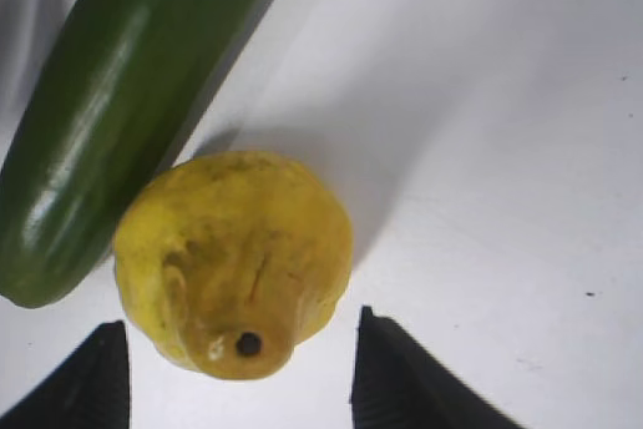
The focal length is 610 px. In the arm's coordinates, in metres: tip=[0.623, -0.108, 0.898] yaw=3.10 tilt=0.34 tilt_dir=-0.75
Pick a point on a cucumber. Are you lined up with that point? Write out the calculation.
Cucumber: pixel (115, 114)
Going straight down, the gripper lands at: (259, 326)
Gap right in the image ≈ -0.055 m
Gap up in the image ≈ 0.045 m
Image right, in the arm's axes = (cos(yaw), sin(yaw)) = (cos(3.10), sin(3.10)) = (-0.999, 0.042)
Image up, in the arm's axes = (-sin(yaw), cos(yaw)) = (-0.042, -0.999)
Move = gap right × image right + gap up × image up = -0.055 × (-0.999, 0.042) + 0.045 × (-0.042, -0.999) = (0.053, -0.047) m
New position = tip + move = (0.623, -0.108) + (0.053, -0.047) = (0.676, -0.155) m
Length of the move = √(0.053² + (-0.047)²) = 0.071 m
Lined up (within 0.02 m)? 0.071 ≥ 0.02, so no
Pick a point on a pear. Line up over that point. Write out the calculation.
Pear: pixel (236, 263)
Going straight down, the gripper lands at: (259, 326)
Gap right in the image ≈ -0.008 m
Gap up in the image ≈ 0.011 m
Image right, in the arm's axes = (cos(yaw), sin(yaw)) = (cos(3.10), sin(3.10)) = (-0.999, 0.042)
Image up, in the arm's axes = (-sin(yaw), cos(yaw)) = (-0.042, -0.999)
Move = gap right × image right + gap up × image up = -0.008 × (-0.999, 0.042) + 0.011 × (-0.042, -0.999) = (0.008, -0.011) m
New position = tip + move = (0.623, -0.108) + (0.008, -0.011) = (0.631, -0.119) m
Length of the move = √(0.008² + (-0.011)²) = 0.014 m
Lined up to begin with (within 0.02 m)? 0.014 < 0.02, so yes
